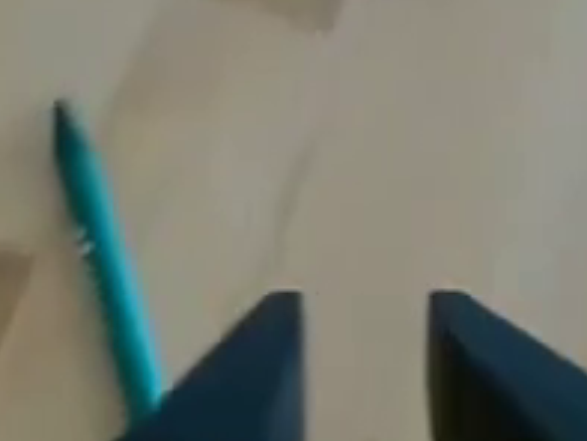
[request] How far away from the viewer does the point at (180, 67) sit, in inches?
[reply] 8.0 in
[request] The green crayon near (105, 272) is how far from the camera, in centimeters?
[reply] 18.8 cm
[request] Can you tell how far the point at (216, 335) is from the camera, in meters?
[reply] 0.187 m
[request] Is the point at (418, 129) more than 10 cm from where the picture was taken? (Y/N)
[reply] Y
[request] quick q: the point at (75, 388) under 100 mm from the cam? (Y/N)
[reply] N
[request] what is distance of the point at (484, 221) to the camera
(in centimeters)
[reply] 20.0 cm
